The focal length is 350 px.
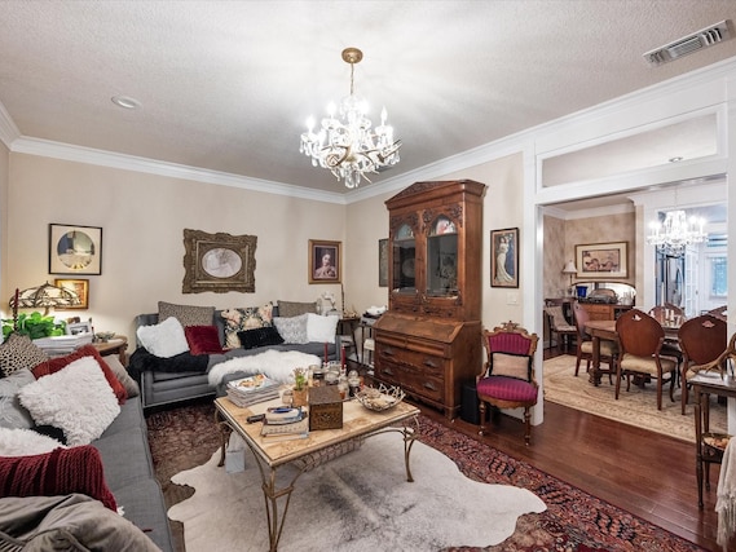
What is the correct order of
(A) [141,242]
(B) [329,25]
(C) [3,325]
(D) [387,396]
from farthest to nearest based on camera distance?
(A) [141,242] → (C) [3,325] → (D) [387,396] → (B) [329,25]

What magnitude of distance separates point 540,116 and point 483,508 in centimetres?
305

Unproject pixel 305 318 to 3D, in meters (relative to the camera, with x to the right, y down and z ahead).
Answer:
(-0.85, 0.59, 4.81)

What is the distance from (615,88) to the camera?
2564 mm

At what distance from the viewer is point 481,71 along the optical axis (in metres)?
2.36

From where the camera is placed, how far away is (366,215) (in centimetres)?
549

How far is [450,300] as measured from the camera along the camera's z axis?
368 centimetres

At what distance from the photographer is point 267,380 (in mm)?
2672

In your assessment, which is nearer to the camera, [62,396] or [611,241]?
[62,396]

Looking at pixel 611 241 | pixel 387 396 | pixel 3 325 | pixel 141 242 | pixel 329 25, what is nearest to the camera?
pixel 329 25

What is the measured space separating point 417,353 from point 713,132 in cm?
336

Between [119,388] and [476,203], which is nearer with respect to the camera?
[119,388]

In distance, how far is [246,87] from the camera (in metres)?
2.57

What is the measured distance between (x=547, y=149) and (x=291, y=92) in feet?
7.57

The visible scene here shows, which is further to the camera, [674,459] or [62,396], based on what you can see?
[674,459]

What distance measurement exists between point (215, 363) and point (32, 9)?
3.08 m

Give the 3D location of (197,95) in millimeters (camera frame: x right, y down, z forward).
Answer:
(-1300, -1381, 2679)

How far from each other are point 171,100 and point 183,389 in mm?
2797

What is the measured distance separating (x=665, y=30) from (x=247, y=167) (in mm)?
4054

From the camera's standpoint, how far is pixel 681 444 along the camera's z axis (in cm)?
289

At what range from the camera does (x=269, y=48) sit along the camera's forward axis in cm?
214

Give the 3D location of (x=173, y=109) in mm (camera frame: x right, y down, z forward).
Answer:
(-1608, -1385, 2919)

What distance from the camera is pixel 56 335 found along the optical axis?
11.0 ft
